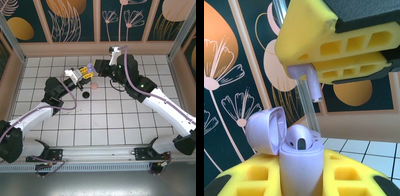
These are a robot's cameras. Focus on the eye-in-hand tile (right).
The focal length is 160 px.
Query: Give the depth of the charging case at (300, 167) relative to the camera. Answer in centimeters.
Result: Somewhere near 6.4 centimeters.
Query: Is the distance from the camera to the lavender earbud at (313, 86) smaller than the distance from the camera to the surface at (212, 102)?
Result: Yes
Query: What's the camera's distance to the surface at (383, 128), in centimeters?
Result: Approximately 71.4 centimeters.
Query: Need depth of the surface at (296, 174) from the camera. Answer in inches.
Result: The surface at (296, 174) sits about 2.6 inches away.
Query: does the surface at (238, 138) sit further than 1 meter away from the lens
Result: No
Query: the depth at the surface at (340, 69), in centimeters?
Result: About 10.2 centimeters.
